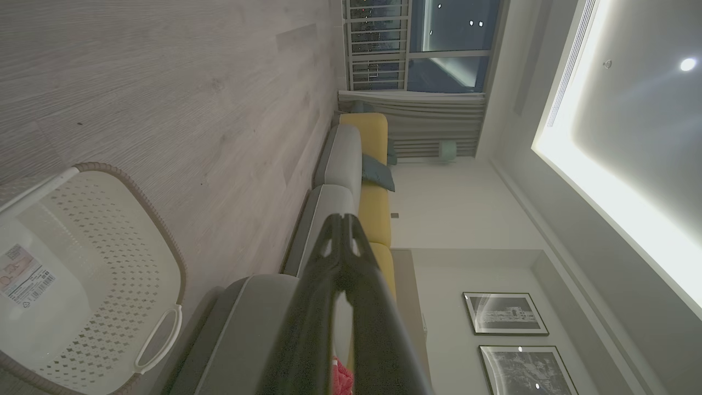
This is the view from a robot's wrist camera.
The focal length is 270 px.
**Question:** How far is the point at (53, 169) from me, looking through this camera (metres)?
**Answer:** approximately 0.412 metres

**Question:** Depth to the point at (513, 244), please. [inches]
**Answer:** approximately 114.3 inches

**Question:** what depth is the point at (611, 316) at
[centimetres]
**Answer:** approximately 228.6 centimetres

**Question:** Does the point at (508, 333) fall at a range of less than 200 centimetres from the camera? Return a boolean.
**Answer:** false

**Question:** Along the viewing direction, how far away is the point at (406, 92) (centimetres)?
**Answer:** approximately 402.7 centimetres

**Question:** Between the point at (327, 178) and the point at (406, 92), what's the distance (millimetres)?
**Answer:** approximately 2526 millimetres

